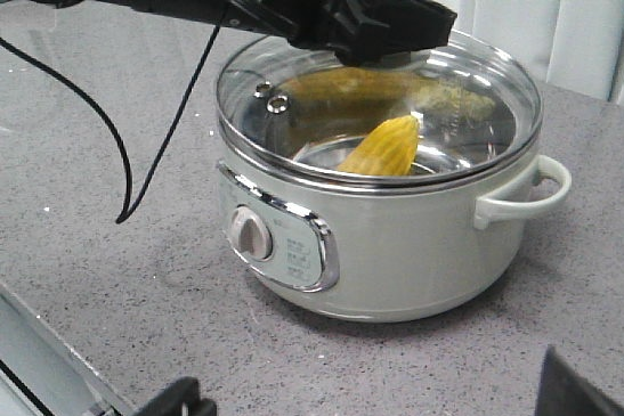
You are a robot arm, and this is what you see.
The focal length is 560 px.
[request] Cropping slivers off the image's upper edge, which object is lost sooner, the lid or the corn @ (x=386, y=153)?
[reply] the lid
[request] Reading the photo as a north-up map, which of the corn or the lid would you reach first when walking in from its northern edge?
[reply] the lid
[request] To approach the lid from its side facing away from the gripper, should you come in from the left or right, in the camera's view?
[reply] right
[request] Should a hand pushing the lid toward the gripper rest on its left side, camera's view?
[reply] no
